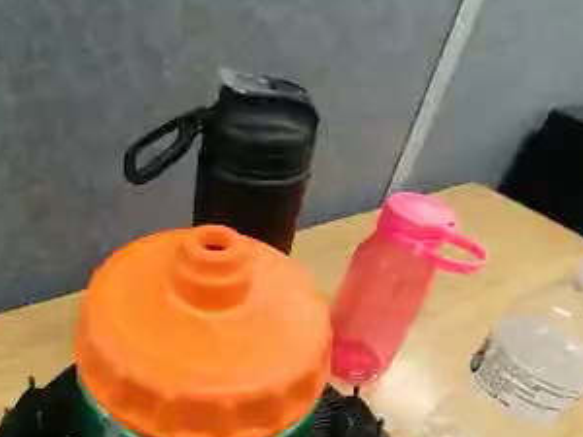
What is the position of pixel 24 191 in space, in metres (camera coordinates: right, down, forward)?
(-0.240, -0.028, 0.388)

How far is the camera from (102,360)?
0.09 meters

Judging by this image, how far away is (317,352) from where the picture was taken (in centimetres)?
10.5

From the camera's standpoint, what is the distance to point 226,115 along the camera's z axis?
0.28m

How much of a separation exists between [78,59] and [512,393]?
15.85 inches

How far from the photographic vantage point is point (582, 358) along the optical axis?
30.4cm

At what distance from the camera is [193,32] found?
1.436 feet

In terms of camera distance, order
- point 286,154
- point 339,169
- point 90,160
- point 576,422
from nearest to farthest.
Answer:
point 286,154 < point 90,160 < point 576,422 < point 339,169

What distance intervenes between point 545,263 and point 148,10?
600mm

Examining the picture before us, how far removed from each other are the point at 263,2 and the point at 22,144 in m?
0.26

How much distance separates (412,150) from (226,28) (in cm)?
40.4

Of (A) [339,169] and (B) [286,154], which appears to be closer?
(B) [286,154]

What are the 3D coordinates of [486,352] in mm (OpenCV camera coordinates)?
(129, 92, 334)

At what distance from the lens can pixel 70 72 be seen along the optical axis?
0.38 m

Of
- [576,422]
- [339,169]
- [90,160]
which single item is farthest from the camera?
[339,169]

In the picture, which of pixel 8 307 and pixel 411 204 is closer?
pixel 411 204

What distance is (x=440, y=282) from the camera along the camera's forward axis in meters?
0.61

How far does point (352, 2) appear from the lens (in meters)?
0.55

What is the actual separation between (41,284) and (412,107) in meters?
0.55

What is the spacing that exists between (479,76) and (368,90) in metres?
0.23

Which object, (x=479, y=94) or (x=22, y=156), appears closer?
(x=22, y=156)

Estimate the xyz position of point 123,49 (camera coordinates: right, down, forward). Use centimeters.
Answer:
(-14.4, -14.4, 39.9)

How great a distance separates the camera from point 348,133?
0.66 meters
